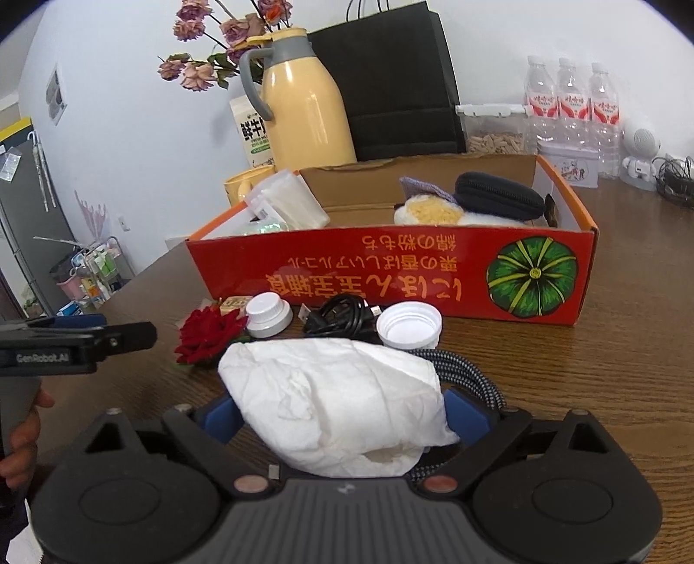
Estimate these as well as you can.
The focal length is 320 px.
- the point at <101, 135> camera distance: 40.0 inches.
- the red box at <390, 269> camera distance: 8.3 inches.
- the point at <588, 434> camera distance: 2.7 inches.
